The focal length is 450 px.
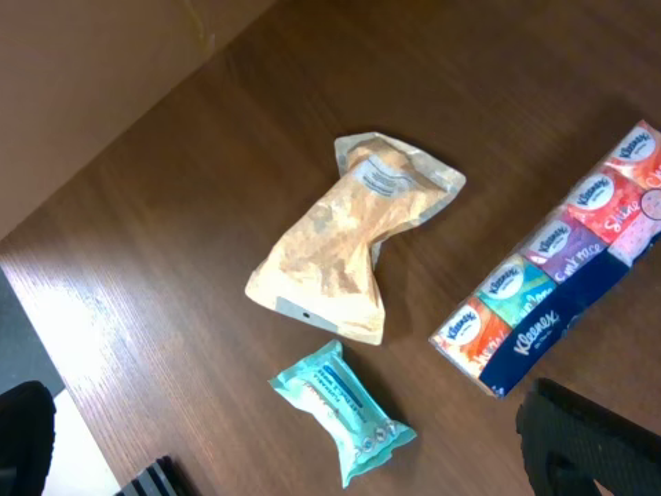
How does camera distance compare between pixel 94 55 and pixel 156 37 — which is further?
pixel 156 37

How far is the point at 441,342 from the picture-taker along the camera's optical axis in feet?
1.279

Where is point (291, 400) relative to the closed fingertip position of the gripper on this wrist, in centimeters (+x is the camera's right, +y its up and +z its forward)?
(-3.0, -10.7, 31.6)

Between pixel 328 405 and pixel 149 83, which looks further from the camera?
pixel 149 83

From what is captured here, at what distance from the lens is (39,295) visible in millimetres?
523

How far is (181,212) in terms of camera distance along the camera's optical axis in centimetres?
51.8

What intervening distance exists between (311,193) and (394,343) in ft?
0.601

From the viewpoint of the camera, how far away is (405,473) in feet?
1.360

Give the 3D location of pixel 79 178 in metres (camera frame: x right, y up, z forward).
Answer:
(-0.323, 0.089, 0.554)

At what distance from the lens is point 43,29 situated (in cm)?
40.1

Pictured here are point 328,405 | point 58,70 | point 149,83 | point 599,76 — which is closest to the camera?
point 328,405

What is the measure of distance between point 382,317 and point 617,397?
0.214 metres

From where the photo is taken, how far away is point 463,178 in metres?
0.457

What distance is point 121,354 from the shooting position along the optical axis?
0.487m

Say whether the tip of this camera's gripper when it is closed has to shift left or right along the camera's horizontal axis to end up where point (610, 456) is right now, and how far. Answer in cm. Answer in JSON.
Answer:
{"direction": "right", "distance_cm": 4.6}

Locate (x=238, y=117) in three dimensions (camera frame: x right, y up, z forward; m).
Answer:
(-0.111, 0.157, 0.536)

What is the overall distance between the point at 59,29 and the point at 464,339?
0.472 meters

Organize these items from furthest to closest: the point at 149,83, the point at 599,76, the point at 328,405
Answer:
the point at 149,83
the point at 599,76
the point at 328,405

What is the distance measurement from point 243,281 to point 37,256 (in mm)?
277

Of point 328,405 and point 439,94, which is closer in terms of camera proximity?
point 328,405

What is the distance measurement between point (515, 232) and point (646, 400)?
181 mm

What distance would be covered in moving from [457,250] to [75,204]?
0.463m

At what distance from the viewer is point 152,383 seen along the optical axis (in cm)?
47.4

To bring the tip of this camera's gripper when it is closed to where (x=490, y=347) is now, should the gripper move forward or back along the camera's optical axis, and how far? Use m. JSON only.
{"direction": "forward", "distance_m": 0.283}

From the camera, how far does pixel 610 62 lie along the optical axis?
478 mm

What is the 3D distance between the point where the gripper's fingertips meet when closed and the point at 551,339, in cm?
34.3

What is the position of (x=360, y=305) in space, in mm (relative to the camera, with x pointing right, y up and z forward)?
(28, -55, 436)
